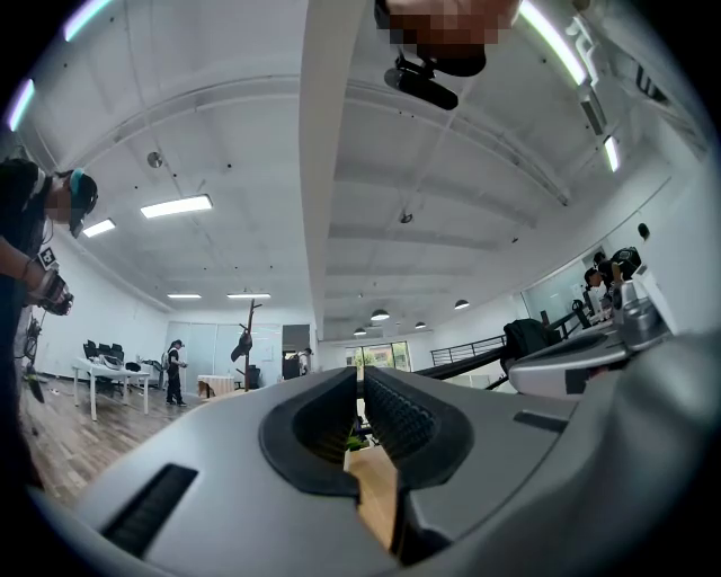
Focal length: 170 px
* **distance camera to the spot at pixel (463,291):** 6.51 metres
* **depth at the spot at pixel (282,346):** 4.68 metres
* **farther one between the spot at pixel (353,188) and the spot at pixel (384,355):** the spot at pixel (384,355)
* **distance from the spot at pixel (337,278) to the spot at pixel (463,291):** 5.29 metres
